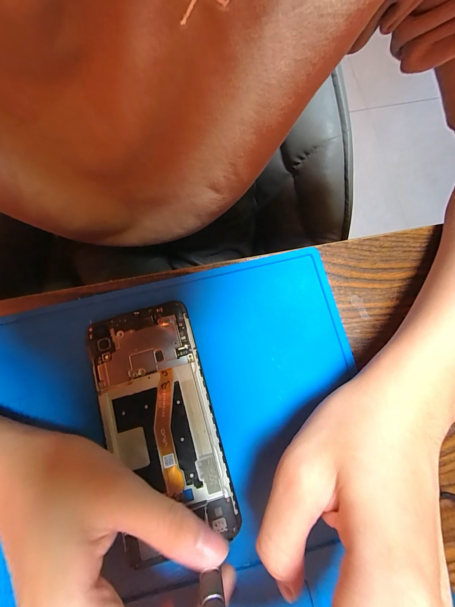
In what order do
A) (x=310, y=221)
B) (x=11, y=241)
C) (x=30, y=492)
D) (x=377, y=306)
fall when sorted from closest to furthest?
(x=30, y=492) < (x=377, y=306) < (x=310, y=221) < (x=11, y=241)

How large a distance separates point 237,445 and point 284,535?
0.238 ft

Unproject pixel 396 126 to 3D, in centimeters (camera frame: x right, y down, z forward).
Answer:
(75.8, -79.5, 115.1)

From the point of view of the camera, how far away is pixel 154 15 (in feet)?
0.514

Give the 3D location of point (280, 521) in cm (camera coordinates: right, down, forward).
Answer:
(2.1, 8.4, 9.9)

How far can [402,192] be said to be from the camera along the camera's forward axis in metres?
1.122

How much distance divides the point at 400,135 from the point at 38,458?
1.581 m

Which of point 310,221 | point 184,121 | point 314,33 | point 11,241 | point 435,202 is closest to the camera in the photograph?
point 314,33

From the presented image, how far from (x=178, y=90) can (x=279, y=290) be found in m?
0.175

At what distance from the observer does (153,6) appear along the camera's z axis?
15.3 centimetres

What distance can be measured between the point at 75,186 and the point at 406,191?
1.309 m

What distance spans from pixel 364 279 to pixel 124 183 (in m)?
0.265

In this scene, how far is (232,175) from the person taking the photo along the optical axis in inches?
10.25

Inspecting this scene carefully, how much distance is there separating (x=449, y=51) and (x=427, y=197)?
1.181 meters

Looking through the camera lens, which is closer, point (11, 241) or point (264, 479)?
point (264, 479)

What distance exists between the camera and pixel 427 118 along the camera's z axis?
3.557 feet

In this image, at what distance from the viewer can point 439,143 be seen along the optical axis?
106.2 cm

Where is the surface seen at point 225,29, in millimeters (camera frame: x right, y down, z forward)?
(-1, -181, 170)

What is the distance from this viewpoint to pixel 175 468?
0.163 metres

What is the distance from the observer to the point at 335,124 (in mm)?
388

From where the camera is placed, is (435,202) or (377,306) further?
(435,202)

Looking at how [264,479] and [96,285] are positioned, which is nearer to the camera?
[264,479]

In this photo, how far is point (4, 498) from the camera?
121mm
